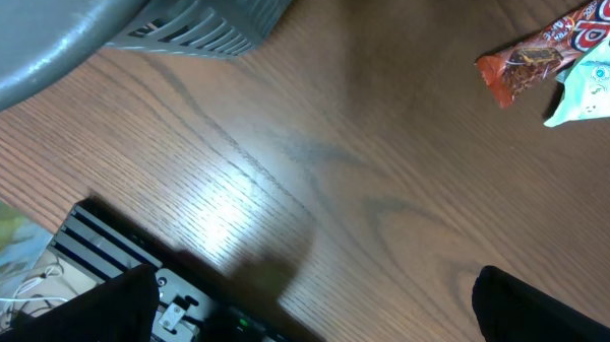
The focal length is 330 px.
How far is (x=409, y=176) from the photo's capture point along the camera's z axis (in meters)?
0.331

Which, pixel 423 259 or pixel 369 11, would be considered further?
pixel 423 259

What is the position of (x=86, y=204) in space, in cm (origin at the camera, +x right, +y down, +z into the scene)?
(-22.2, 3.4, 34.0)

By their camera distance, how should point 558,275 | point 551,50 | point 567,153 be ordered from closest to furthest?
point 551,50 → point 567,153 → point 558,275

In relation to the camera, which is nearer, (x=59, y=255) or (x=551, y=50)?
(x=551, y=50)

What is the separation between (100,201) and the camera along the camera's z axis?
35.0 cm

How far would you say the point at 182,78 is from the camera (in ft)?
1.061

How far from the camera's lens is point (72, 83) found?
12.96 inches

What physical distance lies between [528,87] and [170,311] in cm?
40.9

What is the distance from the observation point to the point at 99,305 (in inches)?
2.89

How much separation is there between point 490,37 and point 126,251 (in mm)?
414

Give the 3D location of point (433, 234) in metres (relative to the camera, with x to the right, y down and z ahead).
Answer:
(0.135, 0.067, 0.341)

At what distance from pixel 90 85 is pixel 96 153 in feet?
0.222

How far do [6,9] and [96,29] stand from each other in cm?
2.0

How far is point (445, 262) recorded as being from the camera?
345mm

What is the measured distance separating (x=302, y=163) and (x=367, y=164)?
0.065 meters

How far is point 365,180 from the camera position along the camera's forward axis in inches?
13.13

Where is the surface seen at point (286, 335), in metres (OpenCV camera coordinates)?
(-0.021, 0.182, 0.366)

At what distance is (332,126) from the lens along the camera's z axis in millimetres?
325

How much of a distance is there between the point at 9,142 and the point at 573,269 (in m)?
0.604

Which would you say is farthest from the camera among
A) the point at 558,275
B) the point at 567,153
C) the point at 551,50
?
the point at 558,275

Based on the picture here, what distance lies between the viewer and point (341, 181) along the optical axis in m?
0.335

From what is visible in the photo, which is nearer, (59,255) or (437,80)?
(437,80)
